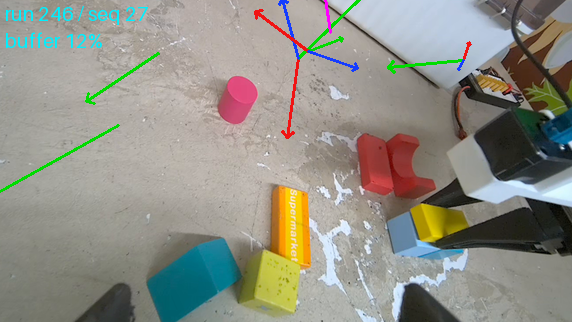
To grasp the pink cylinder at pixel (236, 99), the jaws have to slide left.
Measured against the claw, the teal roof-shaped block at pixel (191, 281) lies left.
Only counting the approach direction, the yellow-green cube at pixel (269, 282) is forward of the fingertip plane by 3 inches.
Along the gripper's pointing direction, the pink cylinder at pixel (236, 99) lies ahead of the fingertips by 7 inches.
